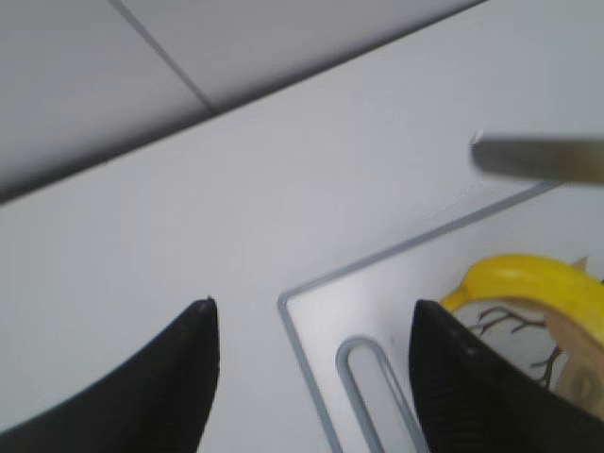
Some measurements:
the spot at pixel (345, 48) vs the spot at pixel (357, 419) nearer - The spot at pixel (357, 419)
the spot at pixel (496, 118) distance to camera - 0.401 metres
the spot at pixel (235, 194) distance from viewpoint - 0.433 metres
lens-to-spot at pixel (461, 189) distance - 0.392 metres
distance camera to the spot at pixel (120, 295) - 0.431 metres
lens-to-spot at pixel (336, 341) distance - 0.378 metres
